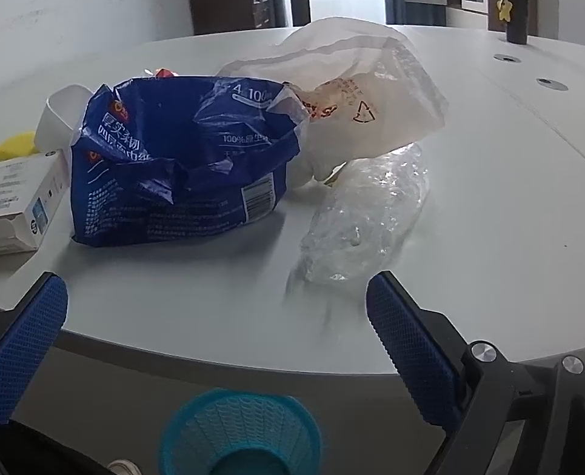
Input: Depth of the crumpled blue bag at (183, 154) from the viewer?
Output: 212 mm
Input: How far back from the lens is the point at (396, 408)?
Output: 862 mm
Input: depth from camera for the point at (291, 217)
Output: 247 mm
